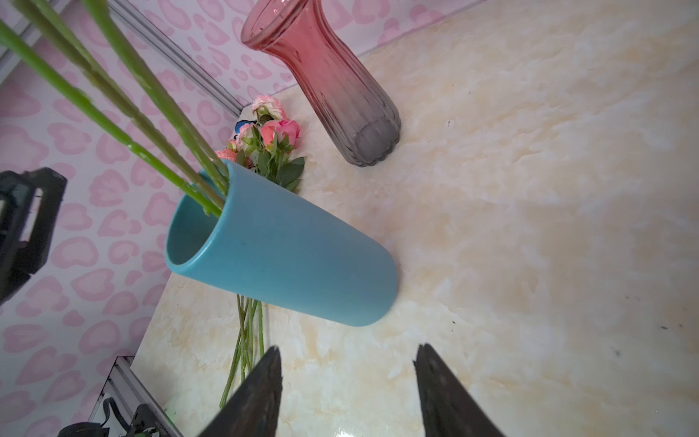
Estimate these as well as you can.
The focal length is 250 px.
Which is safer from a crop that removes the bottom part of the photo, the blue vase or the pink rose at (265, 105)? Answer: the pink rose
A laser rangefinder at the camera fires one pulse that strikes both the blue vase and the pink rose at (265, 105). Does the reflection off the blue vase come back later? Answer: no
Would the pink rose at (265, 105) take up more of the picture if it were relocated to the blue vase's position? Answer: yes
